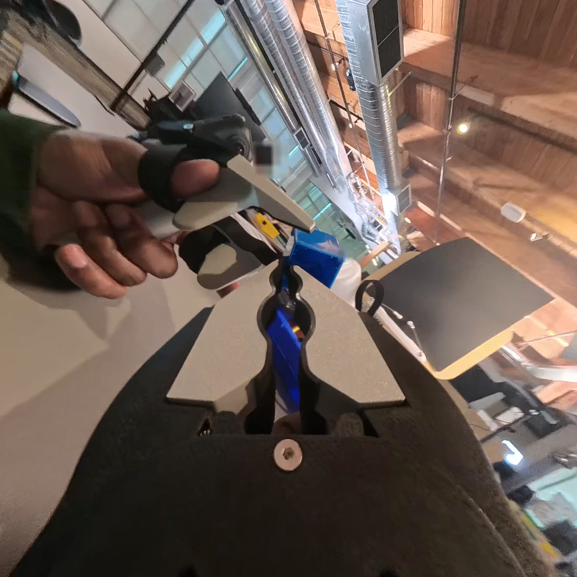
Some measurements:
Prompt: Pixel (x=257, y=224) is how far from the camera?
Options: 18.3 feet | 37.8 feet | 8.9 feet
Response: 8.9 feet

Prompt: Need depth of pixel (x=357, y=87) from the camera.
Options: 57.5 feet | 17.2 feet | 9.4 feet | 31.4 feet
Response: 9.4 feet

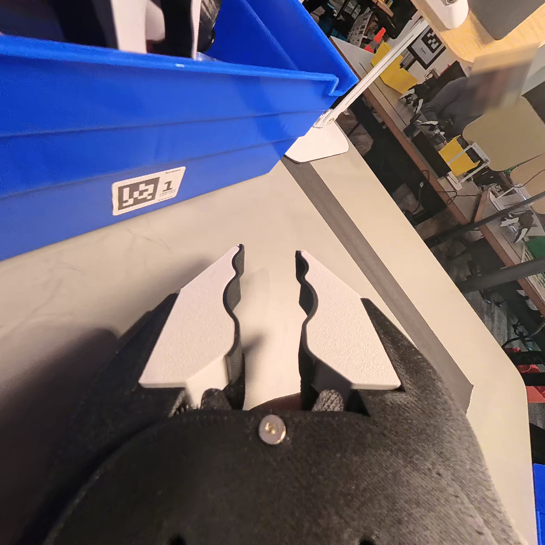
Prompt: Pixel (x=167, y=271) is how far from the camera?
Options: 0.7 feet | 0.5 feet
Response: 0.5 feet

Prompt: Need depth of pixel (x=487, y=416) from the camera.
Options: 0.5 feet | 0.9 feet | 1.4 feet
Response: 0.9 feet

